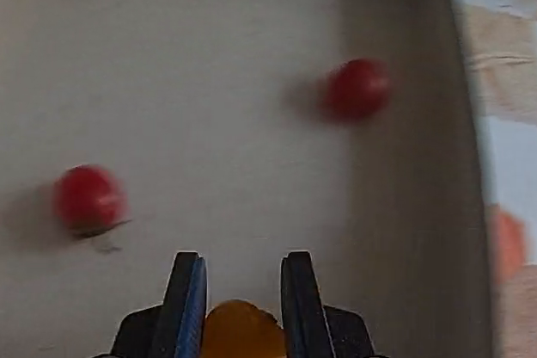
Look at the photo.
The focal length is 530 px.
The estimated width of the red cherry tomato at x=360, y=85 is 2.4 cm.
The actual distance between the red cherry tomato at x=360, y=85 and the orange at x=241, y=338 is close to 11.4 cm.
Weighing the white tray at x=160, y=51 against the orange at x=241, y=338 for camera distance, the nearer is the orange.
